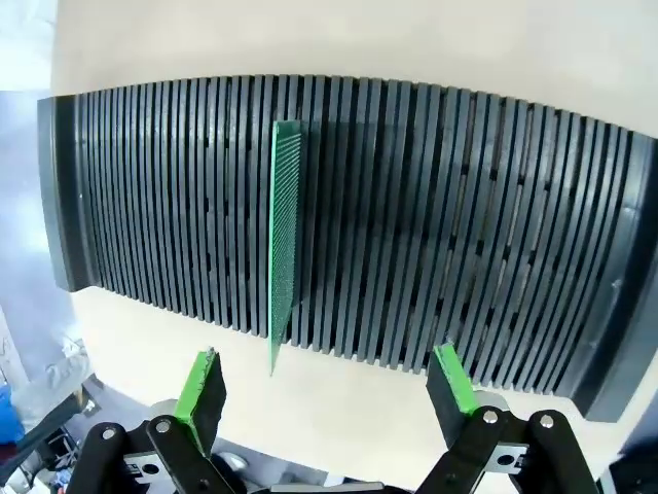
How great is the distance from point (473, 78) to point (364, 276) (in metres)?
0.14

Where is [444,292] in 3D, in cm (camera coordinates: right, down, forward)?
(6.9, 2.4, 21.2)

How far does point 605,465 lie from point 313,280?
328 millimetres

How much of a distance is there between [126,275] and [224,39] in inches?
8.05

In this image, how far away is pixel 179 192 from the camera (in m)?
0.24

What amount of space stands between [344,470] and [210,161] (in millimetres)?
299

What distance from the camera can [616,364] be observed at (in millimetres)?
172

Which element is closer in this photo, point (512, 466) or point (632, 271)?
point (512, 466)

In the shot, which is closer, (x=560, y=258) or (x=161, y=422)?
(x=161, y=422)

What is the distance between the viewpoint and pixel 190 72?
0.23 m

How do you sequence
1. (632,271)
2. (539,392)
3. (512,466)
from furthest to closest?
(539,392) > (632,271) > (512,466)

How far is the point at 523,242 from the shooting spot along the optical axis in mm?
190

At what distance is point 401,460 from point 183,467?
0.26 metres

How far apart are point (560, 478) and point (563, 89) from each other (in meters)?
0.20

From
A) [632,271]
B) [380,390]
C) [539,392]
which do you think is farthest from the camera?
[380,390]

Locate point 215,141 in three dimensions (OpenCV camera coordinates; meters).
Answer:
(-0.072, -0.071, 0.224)

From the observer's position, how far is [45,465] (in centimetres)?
183.9

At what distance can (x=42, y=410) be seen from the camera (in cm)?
143.3

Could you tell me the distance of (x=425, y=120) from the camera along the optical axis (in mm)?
187

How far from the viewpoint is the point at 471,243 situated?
0.20m

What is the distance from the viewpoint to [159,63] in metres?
0.24

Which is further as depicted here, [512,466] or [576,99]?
[576,99]

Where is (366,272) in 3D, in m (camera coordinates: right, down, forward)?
(0.023, 0.012, 0.227)
